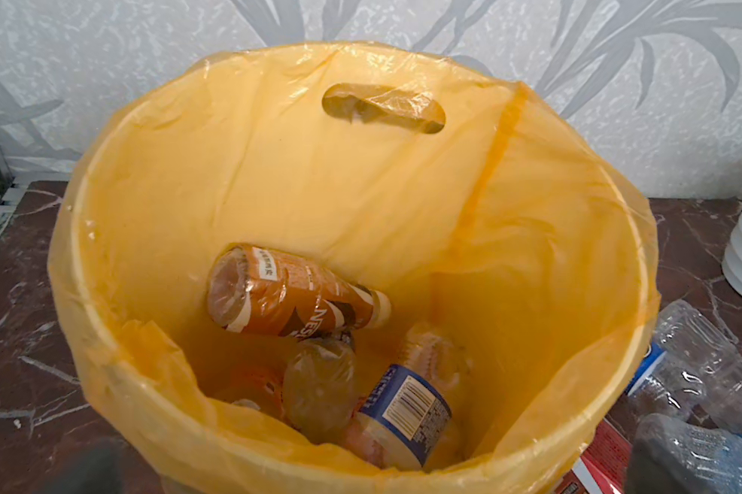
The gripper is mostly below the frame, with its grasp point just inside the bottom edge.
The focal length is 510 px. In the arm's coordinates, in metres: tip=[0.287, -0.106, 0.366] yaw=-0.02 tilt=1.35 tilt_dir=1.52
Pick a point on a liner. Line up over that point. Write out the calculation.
Liner: at (248, 439)
Going straight down, the gripper lands: below the image
Offset right in the image ≈ -0.028 m
Offset up in the image ≈ 0.032 m
Image right, in the arm's axes = (cos(yaw), sin(yaw)) = (cos(-0.02), sin(-0.02)) = (1.000, -0.020)
Image up, in the arm's axes = (-sin(yaw), cos(yaw)) = (0.020, 1.000)
Move = offset right * image right + offset up * image up = -0.028 * (1.000, -0.020) + 0.032 * (0.020, 1.000) = (-0.027, 0.033) m
Target = tip + move = (0.287, -0.106) + (-0.027, 0.033) = (0.260, -0.073) m
Distance to move = sqrt((-0.027)^2 + 0.033^2) = 0.043 m
Already lined up (within 0.02 m)? 0.043 >= 0.02, so no
